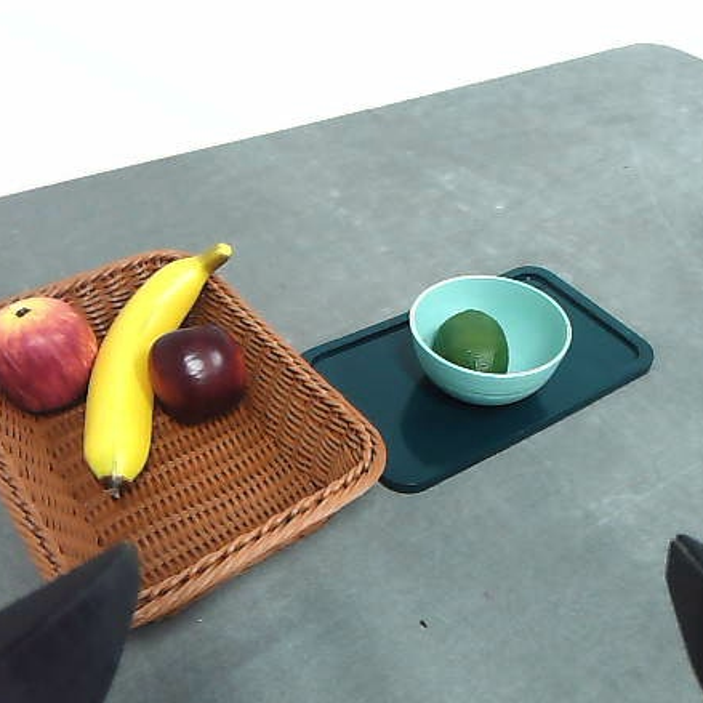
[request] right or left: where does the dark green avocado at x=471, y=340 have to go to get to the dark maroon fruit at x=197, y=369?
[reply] left
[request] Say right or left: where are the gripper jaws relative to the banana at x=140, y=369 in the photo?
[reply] right
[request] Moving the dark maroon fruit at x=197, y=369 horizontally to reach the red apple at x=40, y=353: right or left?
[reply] left
